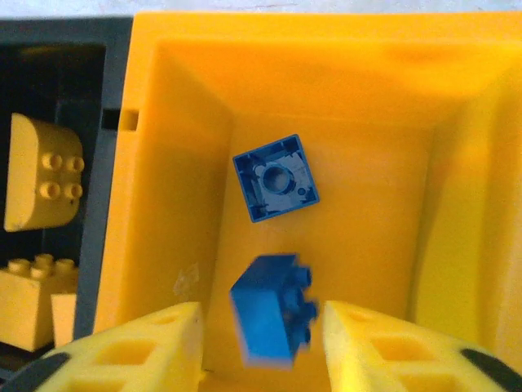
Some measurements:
fingertip-to-black container seen at column 57, row 49 distance (millimeters): 119
fingers-to-blurred blue lego vertical offset, gripper frame (millimeters; use signs: + is up): -19
gripper approach offset of the yellow container seen at column 172, row 163 (millimeters): 42
tool-frame planar fingertip move to the yellow container seen at column 172, row 163 (millimeters; use signs: + is right and up): [-33, +32]
